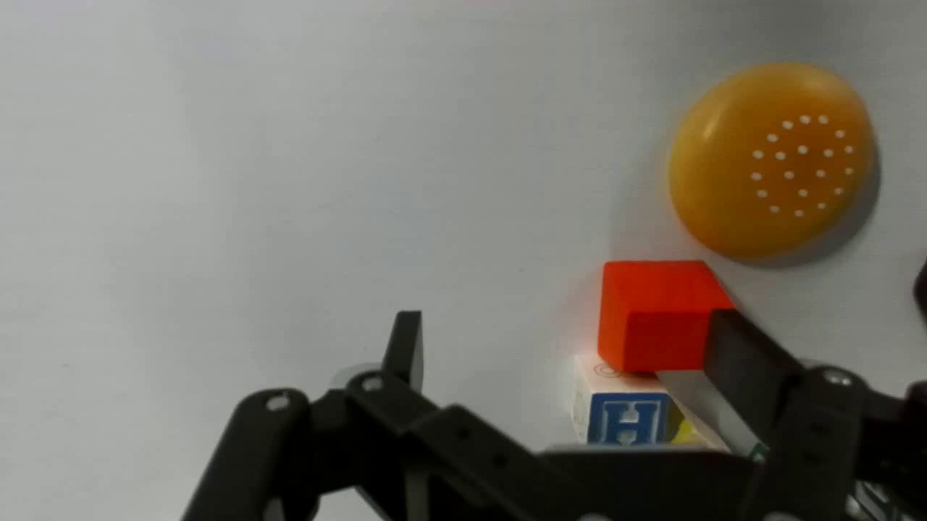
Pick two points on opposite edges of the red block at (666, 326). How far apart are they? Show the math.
Real size ≈ 4.2 cm
Opposite edges: (666, 261), (666, 370)
Size in the image = 370 - 261 = 109 px
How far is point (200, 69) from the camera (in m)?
0.183
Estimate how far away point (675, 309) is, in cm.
17.8
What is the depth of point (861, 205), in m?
0.199
